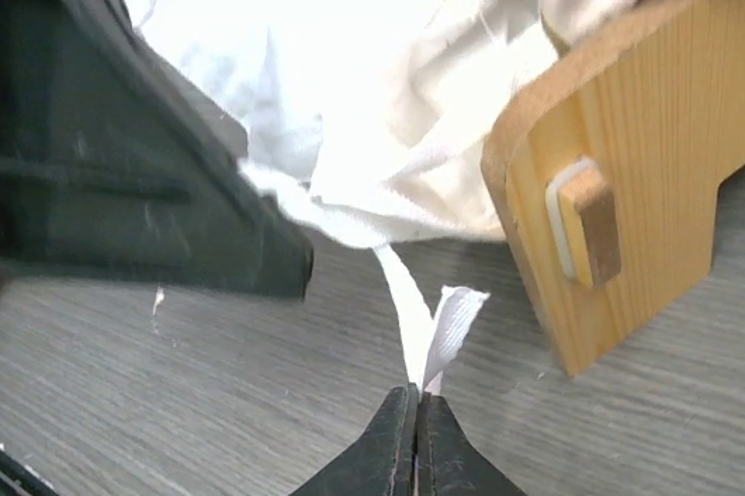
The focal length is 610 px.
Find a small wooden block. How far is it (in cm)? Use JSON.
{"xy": [584, 196], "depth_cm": 12.9}
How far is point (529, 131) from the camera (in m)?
0.120
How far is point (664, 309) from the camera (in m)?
0.209
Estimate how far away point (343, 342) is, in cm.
25.2
